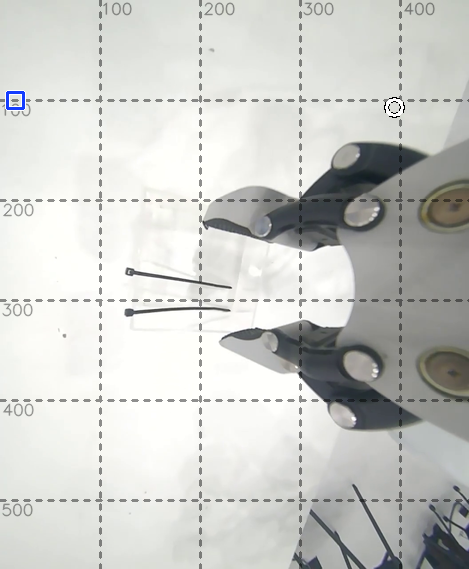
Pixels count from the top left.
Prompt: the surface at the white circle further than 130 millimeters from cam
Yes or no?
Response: yes

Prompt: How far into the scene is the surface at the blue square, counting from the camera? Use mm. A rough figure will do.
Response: I'd say 117 millimeters.

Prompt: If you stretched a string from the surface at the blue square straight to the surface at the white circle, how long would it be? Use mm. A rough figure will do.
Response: My estimate is 323 millimeters.

